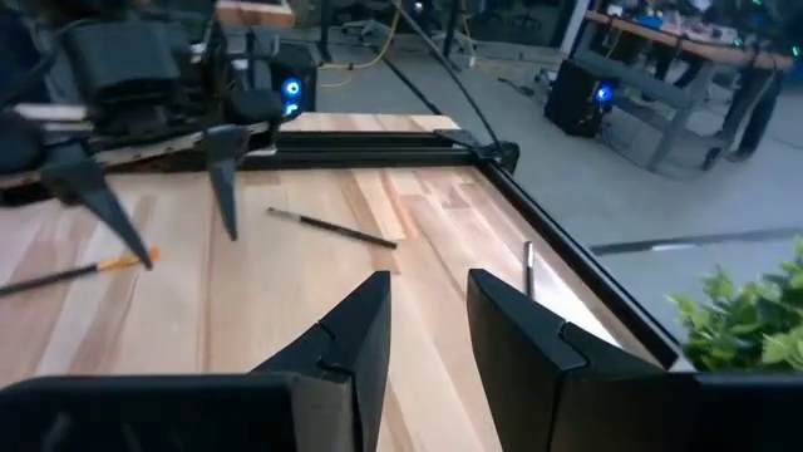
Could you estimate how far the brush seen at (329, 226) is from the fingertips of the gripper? Estimated at 0.325 meters.
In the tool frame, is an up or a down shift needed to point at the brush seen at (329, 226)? Shift down.
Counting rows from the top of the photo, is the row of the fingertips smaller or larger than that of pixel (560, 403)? The row number is smaller for the fingertips.
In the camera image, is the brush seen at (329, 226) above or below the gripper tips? In the camera image, the brush seen at (329, 226) is above the gripper tips.
